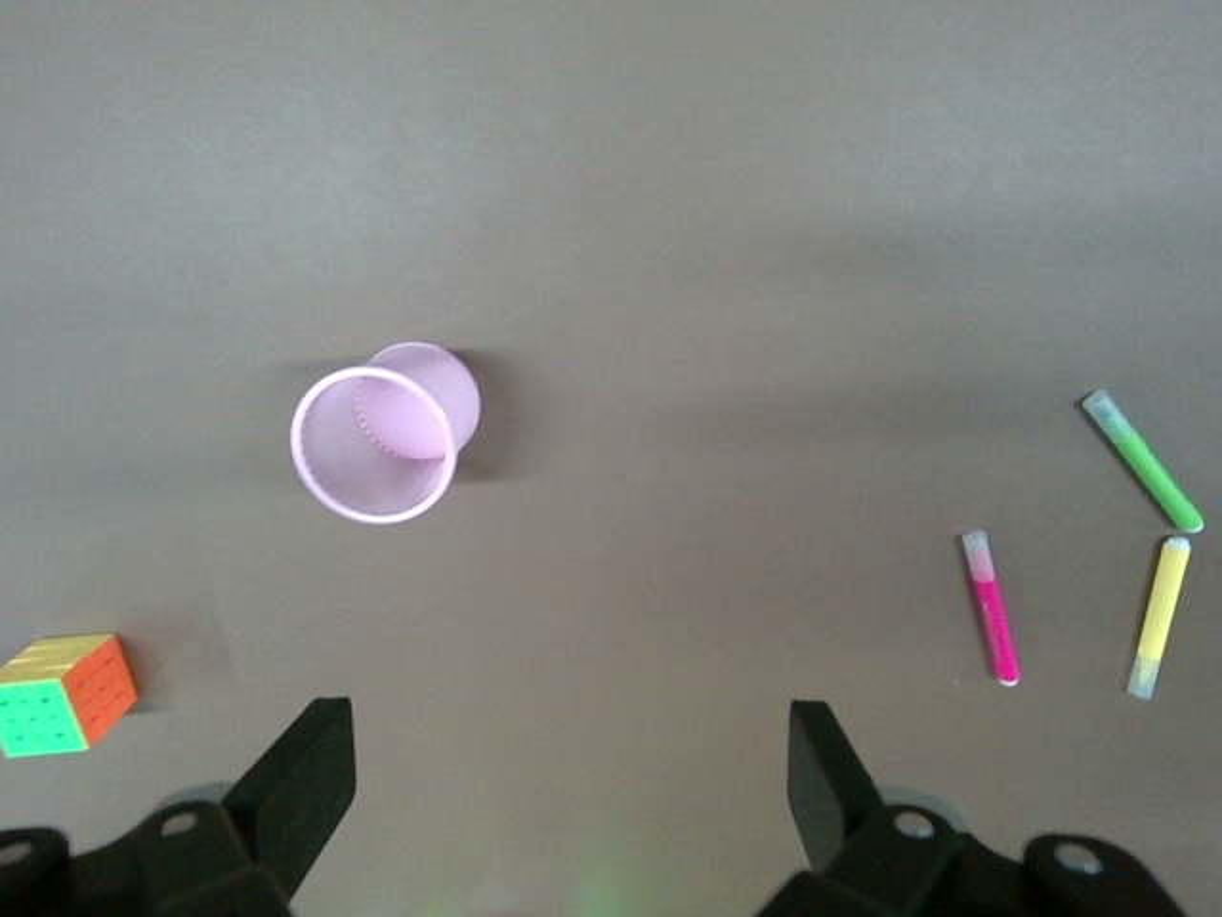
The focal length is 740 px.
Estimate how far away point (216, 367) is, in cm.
48.6
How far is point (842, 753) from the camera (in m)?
0.127
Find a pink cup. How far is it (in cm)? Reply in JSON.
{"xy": [377, 442], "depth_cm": 49.6}
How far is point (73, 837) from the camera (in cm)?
61.6
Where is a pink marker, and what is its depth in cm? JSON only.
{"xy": [990, 608], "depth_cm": 53.9}
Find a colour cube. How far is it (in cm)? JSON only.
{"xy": [67, 692], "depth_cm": 50.6}
